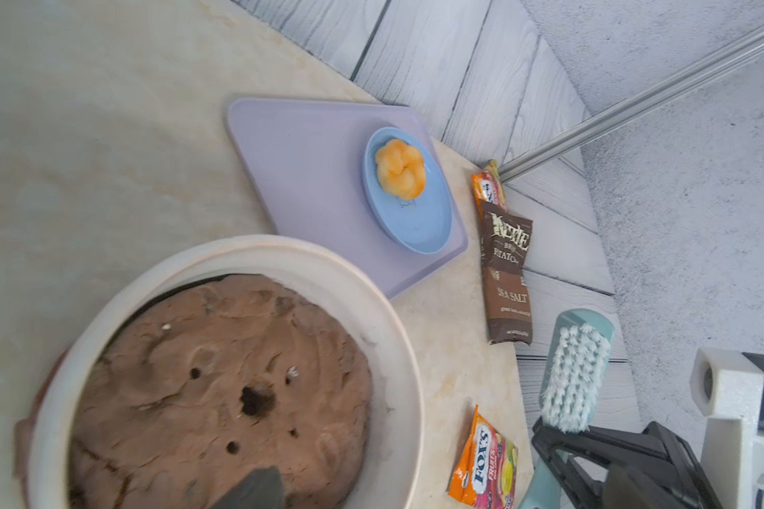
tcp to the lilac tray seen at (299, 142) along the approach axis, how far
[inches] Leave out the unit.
15.7

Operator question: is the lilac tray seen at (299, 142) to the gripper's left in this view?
yes

